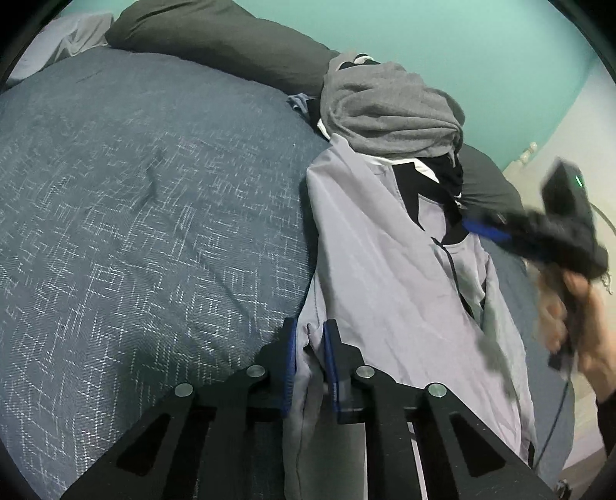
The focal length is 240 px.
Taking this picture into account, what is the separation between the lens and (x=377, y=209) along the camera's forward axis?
220 mm

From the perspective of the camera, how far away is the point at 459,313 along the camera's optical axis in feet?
0.724

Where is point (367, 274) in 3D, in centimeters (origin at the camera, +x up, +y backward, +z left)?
(-1.2, -17.7, -4.5)

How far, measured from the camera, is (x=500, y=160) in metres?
0.893

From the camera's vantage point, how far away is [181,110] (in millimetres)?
251

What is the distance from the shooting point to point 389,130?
0.382m

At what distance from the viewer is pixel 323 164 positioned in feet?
0.728

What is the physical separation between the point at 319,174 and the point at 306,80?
44.2 cm

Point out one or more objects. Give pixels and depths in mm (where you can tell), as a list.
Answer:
- blue-grey bedcover (135, 192): 146 mm
- light grey shirt (385, 269): 196 mm
- dark pillow (216, 42)
- crumpled grey sweatshirt (389, 112): 372 mm

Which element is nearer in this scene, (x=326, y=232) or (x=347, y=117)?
(x=326, y=232)

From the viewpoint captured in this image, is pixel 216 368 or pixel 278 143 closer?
pixel 216 368

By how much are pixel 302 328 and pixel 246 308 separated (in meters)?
0.037

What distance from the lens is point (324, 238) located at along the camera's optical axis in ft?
0.593

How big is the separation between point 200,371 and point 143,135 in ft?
0.803

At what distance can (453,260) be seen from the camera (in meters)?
0.338

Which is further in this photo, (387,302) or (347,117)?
(347,117)

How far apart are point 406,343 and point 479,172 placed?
2.939ft

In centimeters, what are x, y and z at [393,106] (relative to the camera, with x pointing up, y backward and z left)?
(29.3, -36.7, -16.4)
